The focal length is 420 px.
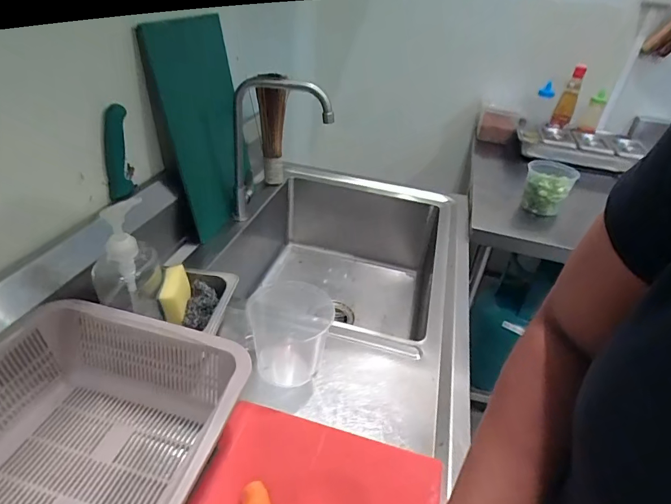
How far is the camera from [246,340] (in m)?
0.63

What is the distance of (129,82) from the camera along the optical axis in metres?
0.67

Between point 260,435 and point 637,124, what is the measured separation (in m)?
1.48

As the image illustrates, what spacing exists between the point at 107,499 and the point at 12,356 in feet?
0.66

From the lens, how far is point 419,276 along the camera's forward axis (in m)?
1.13

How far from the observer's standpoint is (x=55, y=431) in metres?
0.49

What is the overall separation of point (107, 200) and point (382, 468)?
56.7cm

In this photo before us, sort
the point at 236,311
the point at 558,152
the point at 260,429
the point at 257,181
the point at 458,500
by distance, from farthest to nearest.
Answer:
the point at 558,152
the point at 257,181
the point at 236,311
the point at 260,429
the point at 458,500

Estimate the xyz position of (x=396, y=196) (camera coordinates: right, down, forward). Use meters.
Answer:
(0.168, -0.153, 1.155)

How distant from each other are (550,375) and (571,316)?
4.9cm

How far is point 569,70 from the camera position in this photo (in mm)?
1263

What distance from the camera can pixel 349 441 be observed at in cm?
50.5

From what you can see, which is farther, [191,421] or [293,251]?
[293,251]

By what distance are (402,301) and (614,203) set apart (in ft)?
2.67

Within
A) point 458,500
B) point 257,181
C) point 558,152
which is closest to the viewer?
point 458,500

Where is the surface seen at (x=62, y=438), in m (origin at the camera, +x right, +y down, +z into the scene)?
(-0.316, 0.215, 0.484)

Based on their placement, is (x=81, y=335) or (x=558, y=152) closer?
(x=81, y=335)

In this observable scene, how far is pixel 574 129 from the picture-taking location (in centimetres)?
132.1

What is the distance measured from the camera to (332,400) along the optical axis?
0.57 meters

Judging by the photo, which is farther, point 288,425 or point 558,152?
point 558,152

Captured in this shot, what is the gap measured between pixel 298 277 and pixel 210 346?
64.1 cm

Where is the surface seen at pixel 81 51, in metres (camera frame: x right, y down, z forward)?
(-0.381, -0.300, 0.625)

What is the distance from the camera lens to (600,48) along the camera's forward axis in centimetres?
122.4
